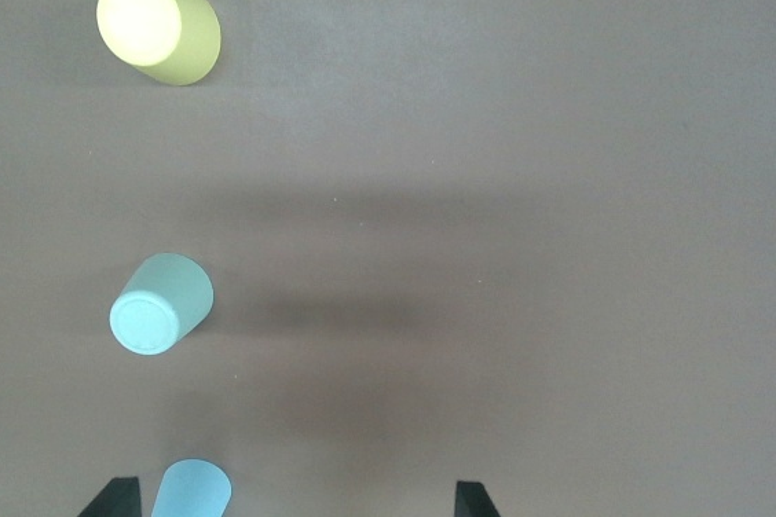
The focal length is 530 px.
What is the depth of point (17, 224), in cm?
48.2
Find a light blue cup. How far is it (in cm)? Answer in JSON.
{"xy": [165, 300], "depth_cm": 41.5}
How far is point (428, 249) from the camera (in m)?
0.486
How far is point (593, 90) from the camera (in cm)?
43.9
